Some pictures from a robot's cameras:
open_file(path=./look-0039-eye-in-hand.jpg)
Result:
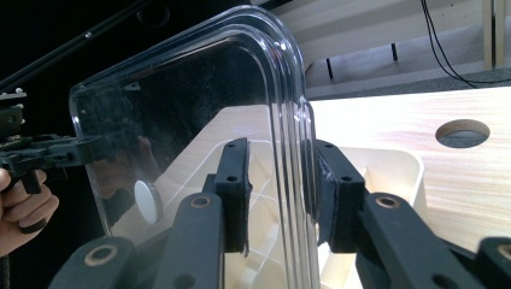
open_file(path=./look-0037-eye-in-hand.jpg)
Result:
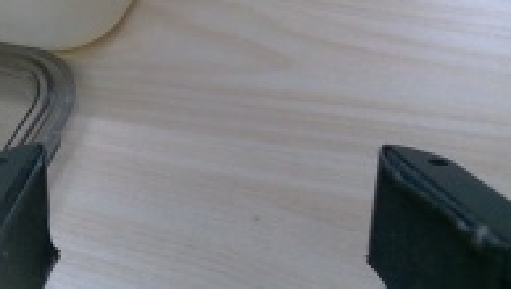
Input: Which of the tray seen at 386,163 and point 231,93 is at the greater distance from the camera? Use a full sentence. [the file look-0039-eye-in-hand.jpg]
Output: Of the two, the tray seen at 386,163 and point 231,93, the farther is the tray seen at 386,163.
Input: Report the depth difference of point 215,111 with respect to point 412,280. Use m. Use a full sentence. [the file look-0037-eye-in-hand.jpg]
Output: The distance from the camera to point 215,111 exceeds that to point 412,280 by 0.10 m.
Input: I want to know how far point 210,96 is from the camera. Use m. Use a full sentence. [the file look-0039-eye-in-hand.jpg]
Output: The camera sees point 210,96 at a depth of 0.15 m.
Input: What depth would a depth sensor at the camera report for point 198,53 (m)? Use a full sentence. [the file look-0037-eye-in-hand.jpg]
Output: The range from the camera to point 198,53 is 0.21 m.
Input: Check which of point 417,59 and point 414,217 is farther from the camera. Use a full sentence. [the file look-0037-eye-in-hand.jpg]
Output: Between point 417,59 and point 414,217, the one lying at greater depth is point 417,59.
